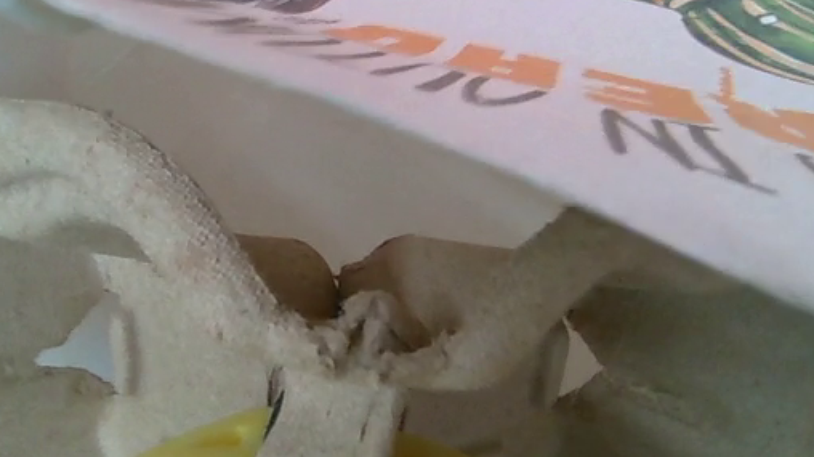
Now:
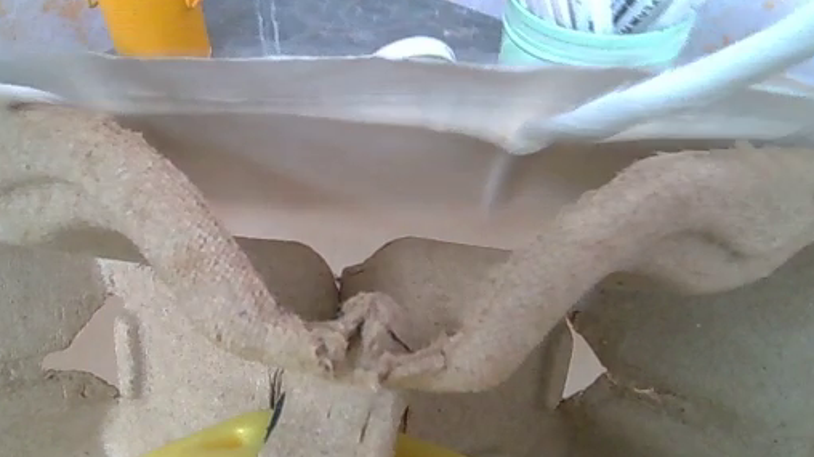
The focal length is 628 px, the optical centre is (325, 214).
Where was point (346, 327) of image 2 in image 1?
moved
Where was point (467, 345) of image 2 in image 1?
moved
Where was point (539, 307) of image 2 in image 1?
moved
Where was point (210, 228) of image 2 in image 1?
moved
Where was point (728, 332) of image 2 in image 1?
moved
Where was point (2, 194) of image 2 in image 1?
moved
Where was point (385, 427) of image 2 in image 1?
moved
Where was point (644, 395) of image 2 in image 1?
moved
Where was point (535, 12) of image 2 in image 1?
out of view
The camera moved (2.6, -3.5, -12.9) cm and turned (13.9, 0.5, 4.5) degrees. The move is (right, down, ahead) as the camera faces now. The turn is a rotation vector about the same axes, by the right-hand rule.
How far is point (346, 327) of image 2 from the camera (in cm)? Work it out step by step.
In image 1: it moved, so can't triangulate
Depth ≈ 6.3 cm
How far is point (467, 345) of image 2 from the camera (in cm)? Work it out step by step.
In image 1: it moved, so can't triangulate
Depth ≈ 6.2 cm
